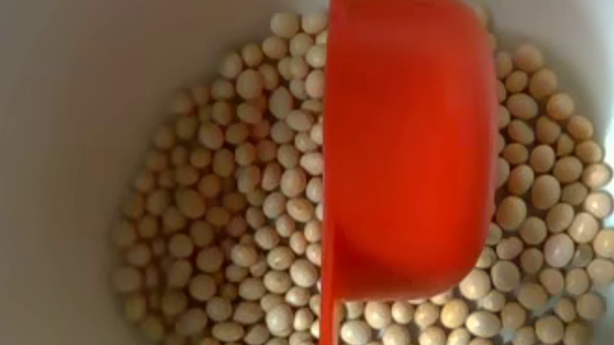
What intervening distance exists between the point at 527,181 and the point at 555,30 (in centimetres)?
4.0

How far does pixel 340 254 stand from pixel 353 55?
32mm

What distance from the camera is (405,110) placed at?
9.6cm

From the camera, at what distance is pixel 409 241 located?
95mm

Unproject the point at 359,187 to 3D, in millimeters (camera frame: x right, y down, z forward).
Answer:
(8, 2, 94)

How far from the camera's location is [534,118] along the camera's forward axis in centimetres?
16.7

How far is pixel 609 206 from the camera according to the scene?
0.524 feet

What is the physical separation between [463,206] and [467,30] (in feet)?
0.097

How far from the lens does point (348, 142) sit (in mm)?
95

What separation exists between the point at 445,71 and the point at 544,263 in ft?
0.289

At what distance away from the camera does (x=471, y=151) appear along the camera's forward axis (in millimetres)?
97

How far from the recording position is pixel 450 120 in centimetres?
9.7

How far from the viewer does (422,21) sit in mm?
101

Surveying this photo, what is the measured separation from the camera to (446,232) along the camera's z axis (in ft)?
0.315

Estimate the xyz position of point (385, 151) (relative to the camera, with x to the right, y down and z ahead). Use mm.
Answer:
(12, -3, 95)

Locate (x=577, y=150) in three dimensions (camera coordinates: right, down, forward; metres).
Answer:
(0.074, -0.006, 0.164)
